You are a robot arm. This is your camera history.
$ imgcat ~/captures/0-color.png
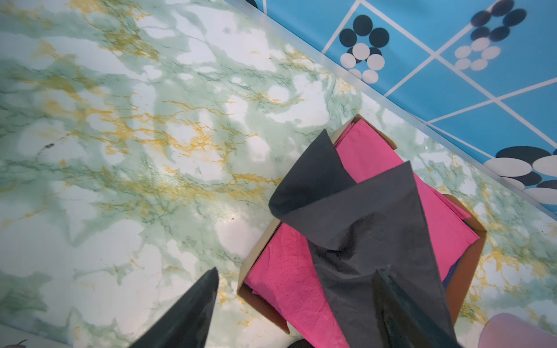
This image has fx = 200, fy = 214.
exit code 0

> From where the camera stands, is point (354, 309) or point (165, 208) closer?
point (354, 309)
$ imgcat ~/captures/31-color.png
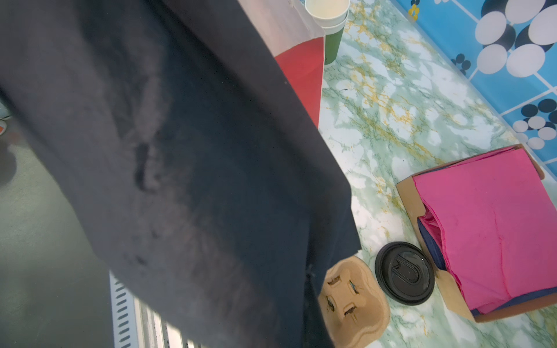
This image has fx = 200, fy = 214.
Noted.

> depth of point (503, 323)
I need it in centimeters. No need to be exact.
31 centimeters
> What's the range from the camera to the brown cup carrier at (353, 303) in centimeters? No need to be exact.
30 centimeters
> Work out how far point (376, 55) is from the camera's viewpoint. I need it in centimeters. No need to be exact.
50 centimeters
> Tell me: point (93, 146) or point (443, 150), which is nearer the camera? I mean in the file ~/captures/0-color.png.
point (93, 146)
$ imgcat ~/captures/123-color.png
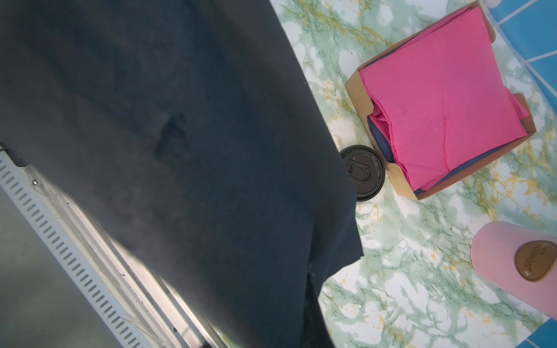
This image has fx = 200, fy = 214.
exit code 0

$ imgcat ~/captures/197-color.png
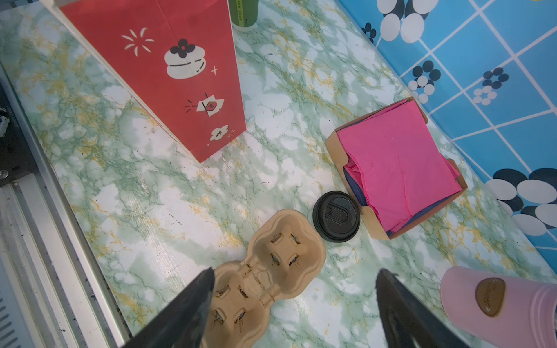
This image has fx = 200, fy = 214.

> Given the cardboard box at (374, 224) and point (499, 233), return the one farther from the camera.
point (499, 233)
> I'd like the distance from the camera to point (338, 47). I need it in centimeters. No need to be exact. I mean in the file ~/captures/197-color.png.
50 centimeters
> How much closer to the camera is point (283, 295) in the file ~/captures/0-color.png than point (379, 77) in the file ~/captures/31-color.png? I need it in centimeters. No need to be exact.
30 centimeters
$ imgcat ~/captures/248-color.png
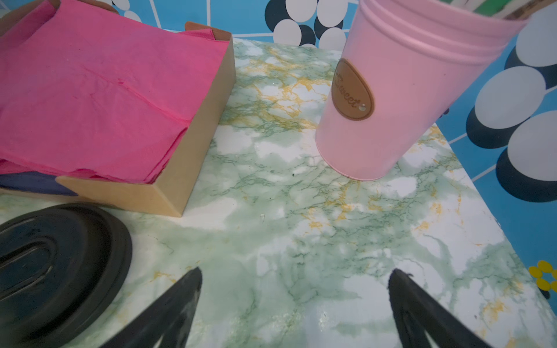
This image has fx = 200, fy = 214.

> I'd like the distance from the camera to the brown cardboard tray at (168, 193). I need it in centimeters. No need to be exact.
15 centimeters
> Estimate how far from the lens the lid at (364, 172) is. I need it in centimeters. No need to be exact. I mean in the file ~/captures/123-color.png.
32 centimeters
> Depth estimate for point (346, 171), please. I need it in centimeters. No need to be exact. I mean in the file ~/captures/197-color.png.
39 centimeters
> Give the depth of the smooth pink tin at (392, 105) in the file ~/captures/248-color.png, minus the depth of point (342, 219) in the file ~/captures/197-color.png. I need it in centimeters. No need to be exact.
-20 centimeters
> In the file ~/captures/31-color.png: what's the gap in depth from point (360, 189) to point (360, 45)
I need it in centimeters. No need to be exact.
12 centimeters
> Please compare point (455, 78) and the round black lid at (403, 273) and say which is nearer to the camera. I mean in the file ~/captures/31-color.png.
the round black lid at (403, 273)
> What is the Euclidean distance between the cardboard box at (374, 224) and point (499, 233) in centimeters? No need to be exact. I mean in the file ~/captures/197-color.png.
35 centimeters
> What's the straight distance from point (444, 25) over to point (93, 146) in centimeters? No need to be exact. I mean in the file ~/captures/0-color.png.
40 centimeters
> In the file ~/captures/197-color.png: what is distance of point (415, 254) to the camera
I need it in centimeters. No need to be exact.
40 centimeters
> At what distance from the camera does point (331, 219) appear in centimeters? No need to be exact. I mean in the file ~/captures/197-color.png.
36 centimeters
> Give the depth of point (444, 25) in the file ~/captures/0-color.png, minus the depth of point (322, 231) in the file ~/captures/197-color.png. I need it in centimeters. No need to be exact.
-15 centimeters
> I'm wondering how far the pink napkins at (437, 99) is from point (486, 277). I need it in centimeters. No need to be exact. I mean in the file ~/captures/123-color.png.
29 centimeters
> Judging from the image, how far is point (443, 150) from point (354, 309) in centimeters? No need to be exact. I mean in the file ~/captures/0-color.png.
28 centimeters
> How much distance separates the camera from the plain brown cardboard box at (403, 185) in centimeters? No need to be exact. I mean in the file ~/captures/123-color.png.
32 centimeters
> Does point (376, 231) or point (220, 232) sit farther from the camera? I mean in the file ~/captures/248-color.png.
point (376, 231)
